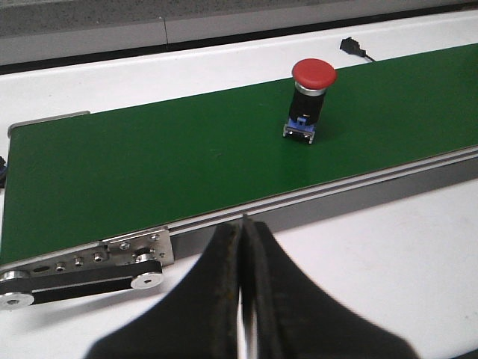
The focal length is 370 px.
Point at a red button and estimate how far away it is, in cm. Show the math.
Location: (314, 74)
Endpoints: (292, 74), (336, 74)
Apparent size = 336 − 292 = 44 px
Real size ≈ 3.6 cm
Distance from the camera = focal length × real size ÷ apparent size = 370 × 3.6 ÷ 44 = 30.3 cm
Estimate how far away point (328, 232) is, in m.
0.378
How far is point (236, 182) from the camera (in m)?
0.332
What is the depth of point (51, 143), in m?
0.354
